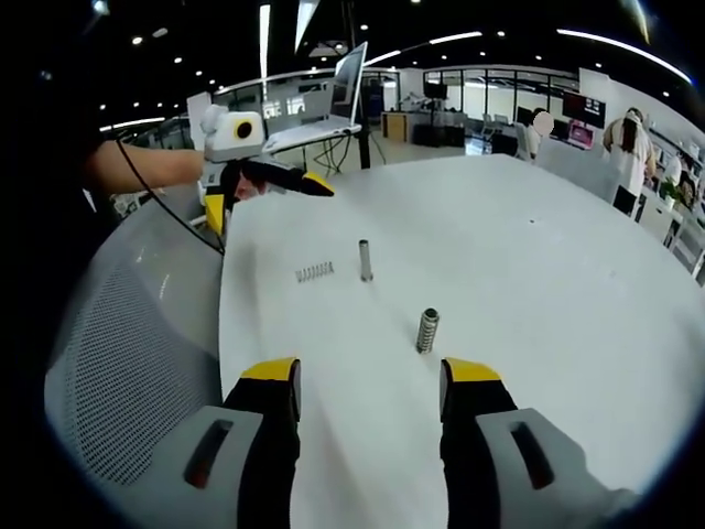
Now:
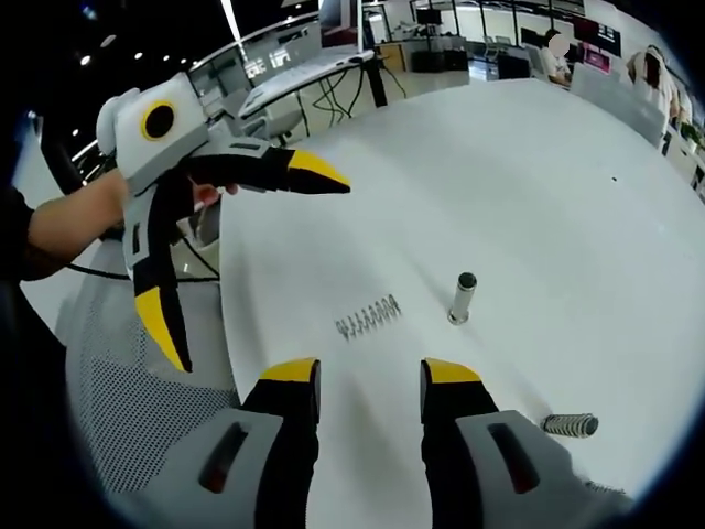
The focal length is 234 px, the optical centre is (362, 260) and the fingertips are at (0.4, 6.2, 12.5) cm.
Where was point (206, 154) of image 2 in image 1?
[256, 161]
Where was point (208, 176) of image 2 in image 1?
[251, 176]
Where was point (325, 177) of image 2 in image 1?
[323, 187]
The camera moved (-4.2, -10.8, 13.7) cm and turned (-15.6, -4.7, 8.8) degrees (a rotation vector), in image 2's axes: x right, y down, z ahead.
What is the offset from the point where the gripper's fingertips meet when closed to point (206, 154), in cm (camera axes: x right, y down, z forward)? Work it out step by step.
In image 1: (256, 161)
Lens distortion: too large to triangulate
Depth ≈ 13.3 cm
Right of the camera ≈ -11.7 cm
Down from the camera ≈ -7.9 cm
Offset = (right, down, depth) - fingertips = (-11.7, -7.9, 13.3) - (0.4, 6.2, 12.5) = (-12.1, -14.1, 0.8) cm
Would closing now pinch that exact spot? no
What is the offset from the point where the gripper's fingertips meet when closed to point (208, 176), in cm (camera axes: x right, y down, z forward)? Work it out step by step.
In image 1: (251, 176)
Lens distortion: too large to triangulate
Depth ≈ 14.7 cm
Right of the camera ≈ -12.2 cm
Down from the camera ≈ -6.6 cm
Offset = (right, down, depth) - fingertips = (-12.2, -6.6, 14.7) - (0.4, 6.2, 12.5) = (-12.6, -12.8, 2.2) cm
Would closing now pinch that exact spot? no
